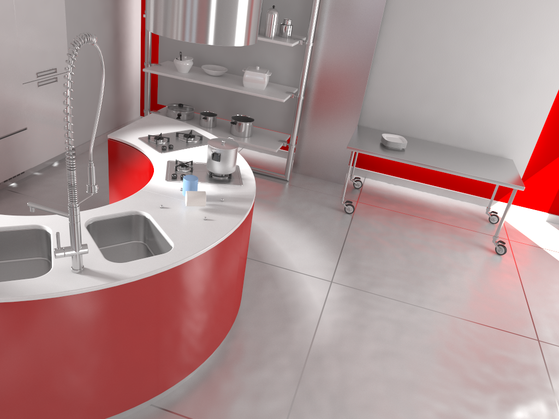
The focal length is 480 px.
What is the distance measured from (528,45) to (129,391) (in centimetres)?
426

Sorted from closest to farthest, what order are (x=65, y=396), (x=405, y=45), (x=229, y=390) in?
1. (x=65, y=396)
2. (x=229, y=390)
3. (x=405, y=45)

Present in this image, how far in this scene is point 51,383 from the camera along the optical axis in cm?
204

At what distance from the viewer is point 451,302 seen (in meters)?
3.66

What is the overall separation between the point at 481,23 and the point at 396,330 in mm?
2900

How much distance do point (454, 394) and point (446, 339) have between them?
1.57 ft

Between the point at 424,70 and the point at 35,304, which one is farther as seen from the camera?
the point at 424,70

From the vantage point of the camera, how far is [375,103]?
4.91m

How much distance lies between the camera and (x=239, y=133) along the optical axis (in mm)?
4943

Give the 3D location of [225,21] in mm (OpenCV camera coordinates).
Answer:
(-284, -986, 2532)

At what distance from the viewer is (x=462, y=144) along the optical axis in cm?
484

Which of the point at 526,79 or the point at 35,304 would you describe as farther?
the point at 526,79

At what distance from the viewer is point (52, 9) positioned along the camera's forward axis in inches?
164

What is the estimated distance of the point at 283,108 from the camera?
5.19 m

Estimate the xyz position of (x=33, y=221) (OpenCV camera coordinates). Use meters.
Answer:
(-1.14, 0.06, 2.24)

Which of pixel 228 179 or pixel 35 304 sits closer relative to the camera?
pixel 35 304

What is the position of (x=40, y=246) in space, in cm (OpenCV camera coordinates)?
(-113, 18, 228)

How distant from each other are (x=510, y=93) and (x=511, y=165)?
2.22ft

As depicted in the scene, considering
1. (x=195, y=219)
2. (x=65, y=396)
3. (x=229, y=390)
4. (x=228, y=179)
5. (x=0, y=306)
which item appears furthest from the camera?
(x=228, y=179)

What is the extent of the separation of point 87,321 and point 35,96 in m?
3.00

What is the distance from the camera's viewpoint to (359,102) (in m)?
4.88

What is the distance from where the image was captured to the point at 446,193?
17.7 feet

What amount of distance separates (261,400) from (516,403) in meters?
1.52
